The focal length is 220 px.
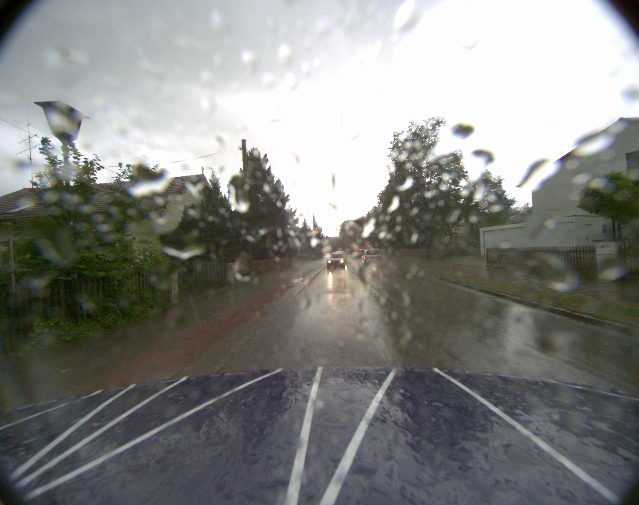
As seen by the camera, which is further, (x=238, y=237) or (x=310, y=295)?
(x=238, y=237)

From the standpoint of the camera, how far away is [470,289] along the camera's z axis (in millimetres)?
8547

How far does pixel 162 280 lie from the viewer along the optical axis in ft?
20.8

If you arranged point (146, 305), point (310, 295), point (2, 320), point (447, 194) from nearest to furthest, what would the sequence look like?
point (2, 320)
point (146, 305)
point (310, 295)
point (447, 194)

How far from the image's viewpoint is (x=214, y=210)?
10880 millimetres

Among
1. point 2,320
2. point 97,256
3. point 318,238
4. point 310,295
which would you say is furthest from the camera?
point 318,238

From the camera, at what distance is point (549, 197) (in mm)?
20661

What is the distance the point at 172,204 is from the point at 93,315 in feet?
37.7

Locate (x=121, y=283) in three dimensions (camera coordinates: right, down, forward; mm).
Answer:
(-4528, 649, 5092)

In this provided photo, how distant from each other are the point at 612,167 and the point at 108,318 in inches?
1209

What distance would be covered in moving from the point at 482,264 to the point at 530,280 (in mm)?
5294

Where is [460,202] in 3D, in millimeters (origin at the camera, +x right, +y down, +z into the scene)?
(15352, -5815, 24649)

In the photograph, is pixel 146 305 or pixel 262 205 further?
pixel 262 205

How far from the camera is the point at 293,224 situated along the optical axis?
65.5 ft

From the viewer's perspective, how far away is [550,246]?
53.6 feet

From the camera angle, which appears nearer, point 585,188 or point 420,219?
point 585,188

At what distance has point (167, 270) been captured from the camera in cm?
650

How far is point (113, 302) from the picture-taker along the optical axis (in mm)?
4714

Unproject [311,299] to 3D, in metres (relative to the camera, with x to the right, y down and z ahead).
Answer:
(-0.31, 1.59, 7.93)

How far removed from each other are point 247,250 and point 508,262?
45.5 ft

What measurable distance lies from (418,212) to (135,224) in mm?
26114

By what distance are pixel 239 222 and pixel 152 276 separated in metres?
6.73

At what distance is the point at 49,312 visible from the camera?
3826 millimetres
